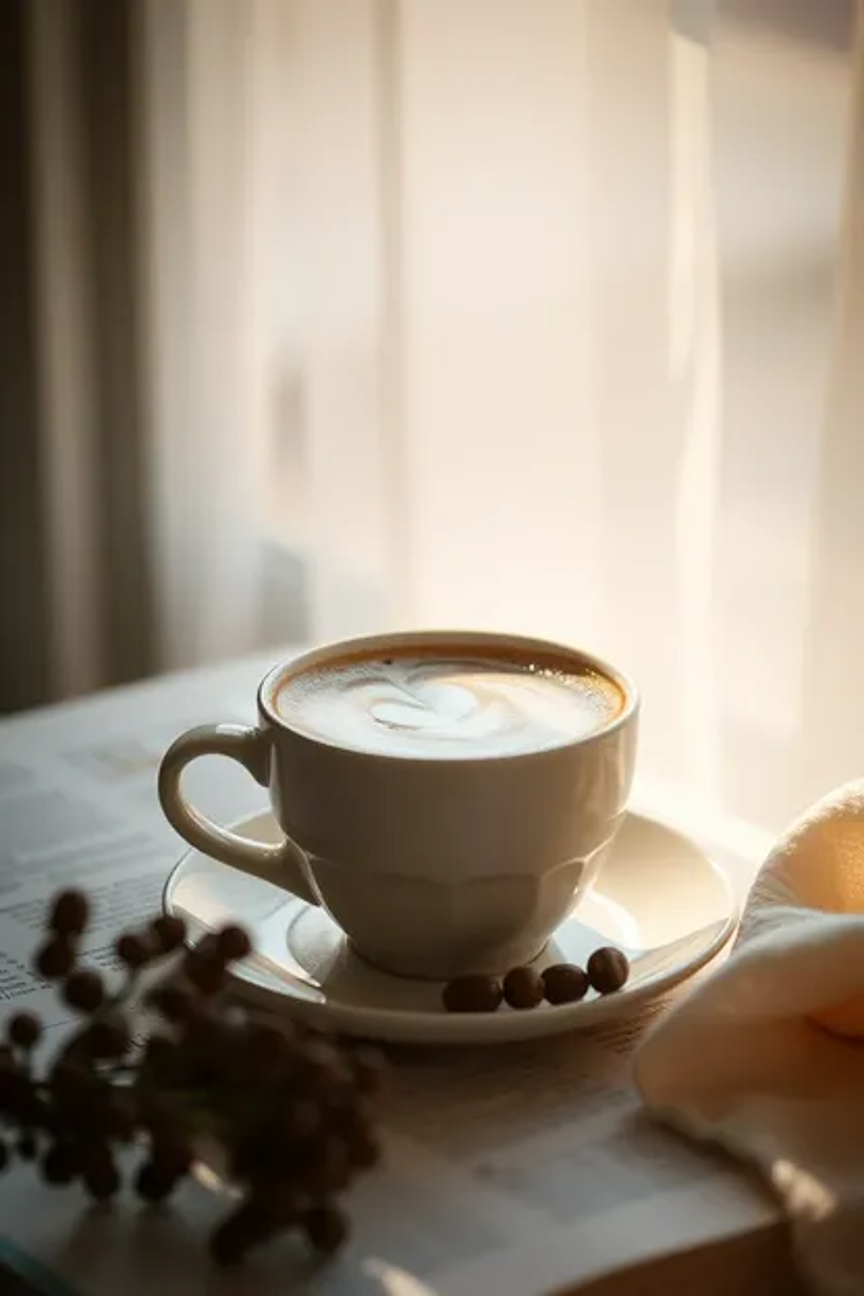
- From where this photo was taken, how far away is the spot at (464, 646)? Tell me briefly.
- 82.4 cm, roughly.
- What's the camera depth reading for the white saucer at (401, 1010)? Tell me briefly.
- Its depth is about 73.6 cm.
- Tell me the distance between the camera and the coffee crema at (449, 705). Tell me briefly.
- It's about 78.3 cm away.
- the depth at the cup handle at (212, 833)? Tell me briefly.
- Looks like 77.9 cm.
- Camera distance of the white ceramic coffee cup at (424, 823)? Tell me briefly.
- Its depth is about 72.4 cm.
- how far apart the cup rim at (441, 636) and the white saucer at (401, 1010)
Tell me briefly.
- Just about 13.0 cm.
